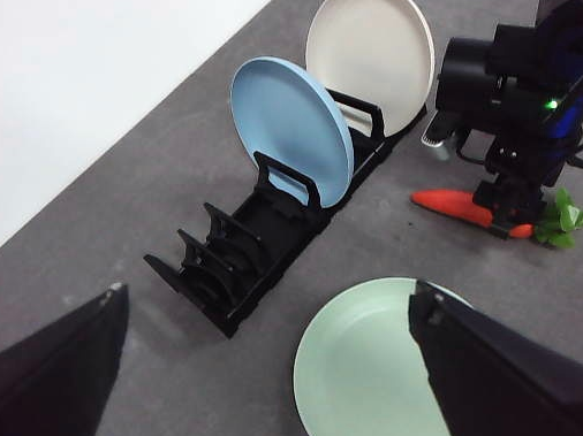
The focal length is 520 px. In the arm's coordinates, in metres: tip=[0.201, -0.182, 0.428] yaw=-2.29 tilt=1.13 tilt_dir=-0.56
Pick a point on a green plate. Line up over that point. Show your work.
Green plate: pixel (383, 379)
Spot straight below the gripper: below the picture
Error right in the picture ≈ -0.025 m
Error up in the picture ≈ 0.151 m
Picture right, in the arm's axes = (cos(yaw), sin(yaw)) = (cos(-2.29), sin(-2.29)) = (-0.659, -0.752)
Picture up, in the arm's axes = (-sin(yaw), cos(yaw)) = (0.752, -0.659)
Move = error right · picture right + error up · picture up = -0.025 · (-0.659, -0.752) + 0.151 · (0.752, -0.659) = (0.130, -0.081) m
Goal = tip + move = (0.201, -0.182) + (0.130, -0.081) = (0.331, -0.263) m
Distance to move = √(0.130² + (-0.081)²) = 0.153 m
Lined up before the move (within 0.02 m)? 0.153 ≥ 0.02, so no
